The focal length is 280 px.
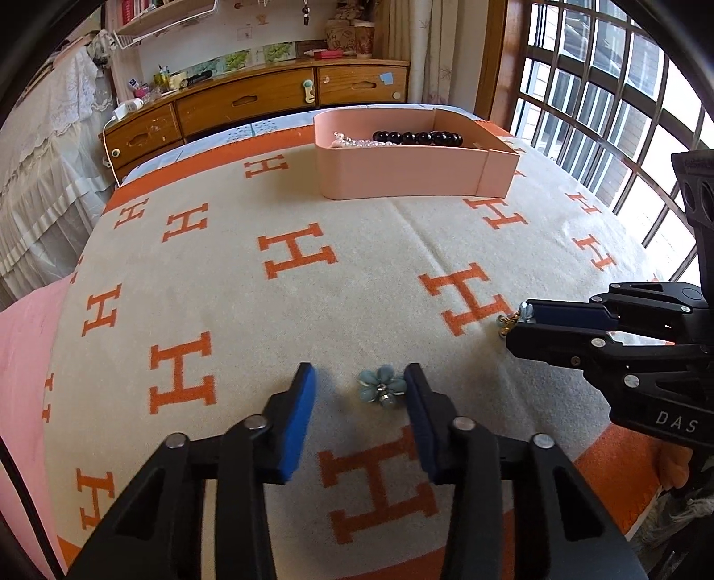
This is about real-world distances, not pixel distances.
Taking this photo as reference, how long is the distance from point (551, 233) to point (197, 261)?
0.982ft

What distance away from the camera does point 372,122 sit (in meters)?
0.27

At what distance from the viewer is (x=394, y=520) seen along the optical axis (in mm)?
90

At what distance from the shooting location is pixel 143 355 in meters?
0.13

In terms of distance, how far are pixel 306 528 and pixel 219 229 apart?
0.21 metres

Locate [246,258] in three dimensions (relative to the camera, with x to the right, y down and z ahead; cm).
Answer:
(-7.5, -3.1, 17.8)

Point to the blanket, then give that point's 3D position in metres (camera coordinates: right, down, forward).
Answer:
[290,259], at (-0.043, -0.029, 0.176)

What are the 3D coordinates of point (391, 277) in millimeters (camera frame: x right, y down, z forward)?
(22, -16, 166)

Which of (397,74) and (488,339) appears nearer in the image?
(488,339)

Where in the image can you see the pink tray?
(402, 179)

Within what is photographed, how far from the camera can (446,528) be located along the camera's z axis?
0.09m

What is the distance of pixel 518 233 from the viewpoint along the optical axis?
19.5cm

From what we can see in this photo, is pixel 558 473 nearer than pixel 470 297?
Yes

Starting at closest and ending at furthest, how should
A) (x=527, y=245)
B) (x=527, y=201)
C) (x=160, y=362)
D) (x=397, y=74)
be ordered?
(x=160, y=362) < (x=527, y=245) < (x=527, y=201) < (x=397, y=74)

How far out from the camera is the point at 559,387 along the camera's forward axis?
0.12 meters

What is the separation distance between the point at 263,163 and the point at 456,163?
20.2 cm

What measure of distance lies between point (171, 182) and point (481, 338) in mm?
366

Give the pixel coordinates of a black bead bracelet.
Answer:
(420, 137)

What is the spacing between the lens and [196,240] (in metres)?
0.19

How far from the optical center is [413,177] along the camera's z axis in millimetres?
205

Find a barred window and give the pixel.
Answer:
(616, 112)
